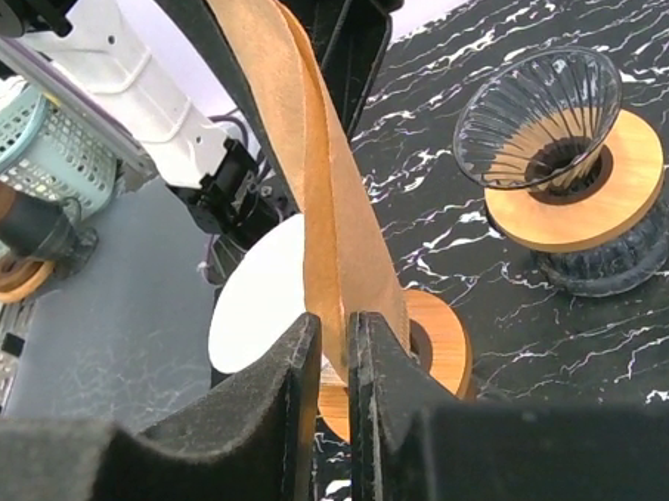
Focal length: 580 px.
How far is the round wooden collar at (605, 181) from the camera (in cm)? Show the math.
True size ≈ 11.2 cm
Edge pixels: (510, 237), (662, 149)
Apparent size = √((662 - 510)² + (237 - 149)²) = 176 px
Distance from the camera = focal length × true size / apparent size = 580 × 11.2 / 176 = 36.9 cm
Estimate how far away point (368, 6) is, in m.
0.213
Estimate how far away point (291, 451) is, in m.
0.101
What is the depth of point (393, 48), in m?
0.790
